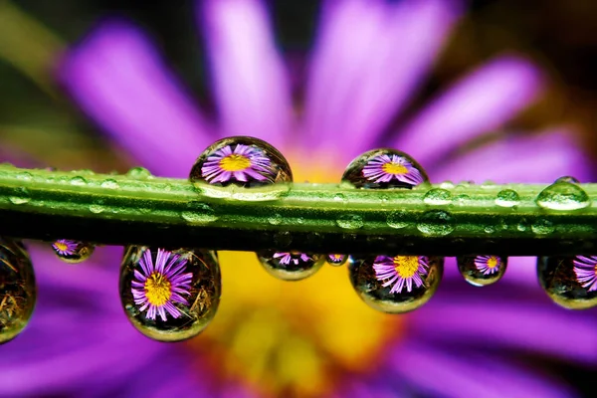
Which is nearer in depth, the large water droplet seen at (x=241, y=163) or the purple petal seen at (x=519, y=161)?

the large water droplet

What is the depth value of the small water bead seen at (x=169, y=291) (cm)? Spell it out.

three centimetres

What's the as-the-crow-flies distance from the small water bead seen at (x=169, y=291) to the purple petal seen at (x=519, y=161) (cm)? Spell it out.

five centimetres

